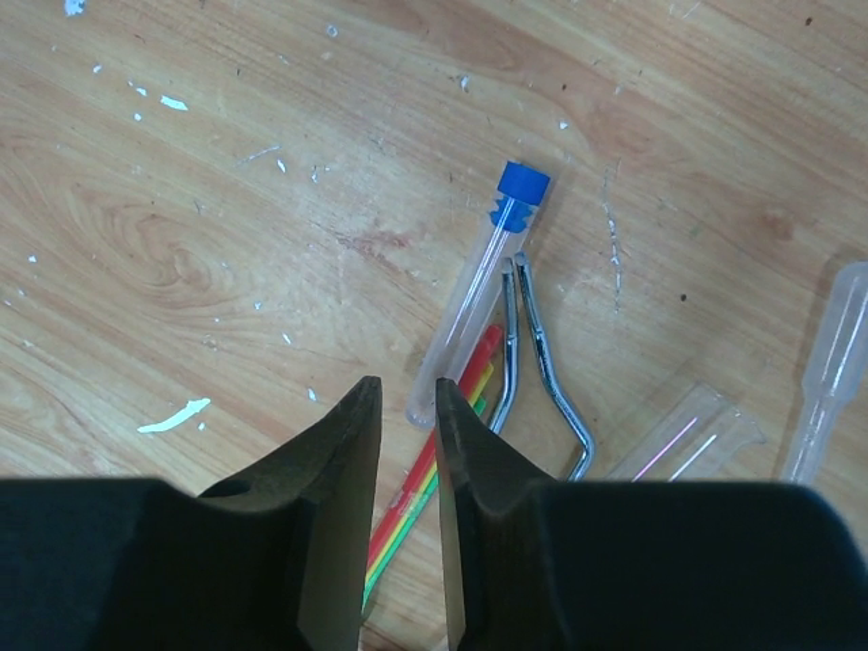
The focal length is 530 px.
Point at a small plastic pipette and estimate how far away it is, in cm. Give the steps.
Position in the image: (838, 356)
Edges: (807, 365), (858, 381)
Span in pixels = √((858 - 807)² + (381 - 365)²) = 53 px
Physical span ≈ 1.4 cm
Distance from the camera = focal length × physical span / span in pixels = 530 × 1.4 / 53 = 14.0 cm
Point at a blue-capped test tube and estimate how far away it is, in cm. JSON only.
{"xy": [522, 186], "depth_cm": 13.8}
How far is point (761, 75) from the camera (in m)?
0.13
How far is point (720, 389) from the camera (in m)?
0.15
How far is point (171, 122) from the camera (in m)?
0.16
